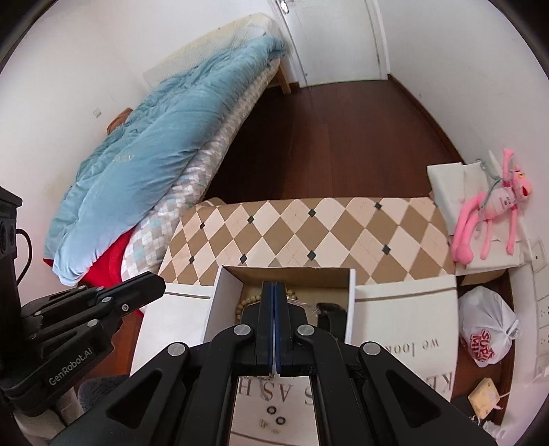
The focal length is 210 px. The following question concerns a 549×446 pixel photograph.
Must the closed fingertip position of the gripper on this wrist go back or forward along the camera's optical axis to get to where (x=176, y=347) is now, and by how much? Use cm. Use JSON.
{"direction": "back", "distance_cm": 6.4}

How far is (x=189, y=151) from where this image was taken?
568 millimetres

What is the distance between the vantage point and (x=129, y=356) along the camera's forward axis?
0.809 metres

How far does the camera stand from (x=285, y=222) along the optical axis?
386 mm

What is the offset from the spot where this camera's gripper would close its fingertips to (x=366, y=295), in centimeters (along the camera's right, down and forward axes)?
(13.3, 5.2, 14.3)

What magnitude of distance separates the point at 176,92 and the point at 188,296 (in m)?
1.677

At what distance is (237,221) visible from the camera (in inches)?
16.83

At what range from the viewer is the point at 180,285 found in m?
0.388

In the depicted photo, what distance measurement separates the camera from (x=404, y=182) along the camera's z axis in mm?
874

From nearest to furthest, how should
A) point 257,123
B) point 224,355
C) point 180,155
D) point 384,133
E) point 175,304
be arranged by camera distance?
point 224,355, point 175,304, point 180,155, point 384,133, point 257,123

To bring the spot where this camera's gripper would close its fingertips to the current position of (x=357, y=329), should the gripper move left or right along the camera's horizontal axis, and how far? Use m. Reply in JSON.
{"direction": "right", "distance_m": 0.114}

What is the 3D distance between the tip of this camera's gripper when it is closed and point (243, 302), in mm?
208

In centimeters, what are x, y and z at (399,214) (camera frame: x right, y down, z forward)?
(21.8, -3.2, 31.5)

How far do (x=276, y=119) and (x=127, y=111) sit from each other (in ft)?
4.900

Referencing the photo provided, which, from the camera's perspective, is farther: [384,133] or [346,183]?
[384,133]

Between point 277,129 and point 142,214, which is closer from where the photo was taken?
point 142,214

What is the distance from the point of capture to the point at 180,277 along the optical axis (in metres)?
0.400

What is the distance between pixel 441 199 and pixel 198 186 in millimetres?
811

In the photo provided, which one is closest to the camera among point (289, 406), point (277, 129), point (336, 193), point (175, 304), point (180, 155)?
point (289, 406)

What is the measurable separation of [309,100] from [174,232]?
1.705m

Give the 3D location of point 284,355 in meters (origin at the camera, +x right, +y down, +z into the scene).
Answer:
(0.005, 0.046, 0.071)

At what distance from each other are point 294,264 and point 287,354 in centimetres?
26.8

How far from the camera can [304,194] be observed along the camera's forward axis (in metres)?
1.033

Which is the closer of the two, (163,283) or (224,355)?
(224,355)

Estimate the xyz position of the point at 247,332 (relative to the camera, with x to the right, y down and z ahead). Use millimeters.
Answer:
(-10, 40, 78)

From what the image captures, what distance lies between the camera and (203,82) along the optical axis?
0.693 metres

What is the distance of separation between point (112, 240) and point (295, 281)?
48.1 centimetres
